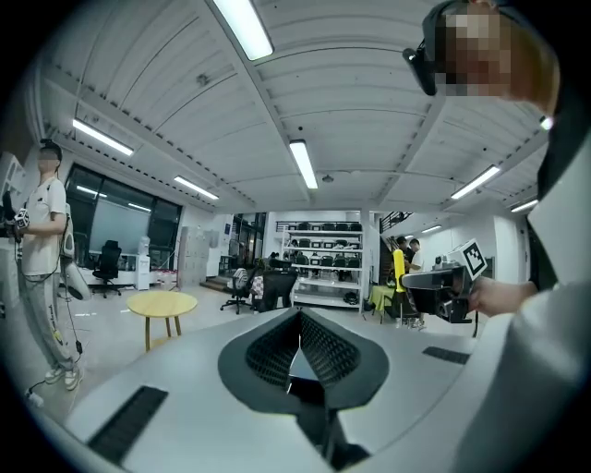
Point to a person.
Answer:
[42,267]

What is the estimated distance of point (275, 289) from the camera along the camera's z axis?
1819mm

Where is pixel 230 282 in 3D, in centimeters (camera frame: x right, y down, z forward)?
(-133.9, 87.6, 251.8)

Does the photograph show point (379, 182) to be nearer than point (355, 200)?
Yes

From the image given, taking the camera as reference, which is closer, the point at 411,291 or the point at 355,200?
the point at 411,291

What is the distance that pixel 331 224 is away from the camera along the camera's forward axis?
348.1 centimetres

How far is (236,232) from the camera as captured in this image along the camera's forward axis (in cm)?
543.8

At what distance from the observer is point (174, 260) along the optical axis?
11.904 ft

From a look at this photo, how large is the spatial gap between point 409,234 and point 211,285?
321.98 inches

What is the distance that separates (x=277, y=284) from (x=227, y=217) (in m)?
4.648

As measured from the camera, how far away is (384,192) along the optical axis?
9.492 feet

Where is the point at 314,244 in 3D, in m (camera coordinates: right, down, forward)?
(0.399, 0.165, 3.455)

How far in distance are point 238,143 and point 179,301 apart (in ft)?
7.540

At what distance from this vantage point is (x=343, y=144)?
1.835 metres

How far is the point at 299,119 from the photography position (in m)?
1.474

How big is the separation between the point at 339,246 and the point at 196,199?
4.838 metres

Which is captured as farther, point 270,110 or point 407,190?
point 407,190

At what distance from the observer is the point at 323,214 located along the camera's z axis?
232.83 inches
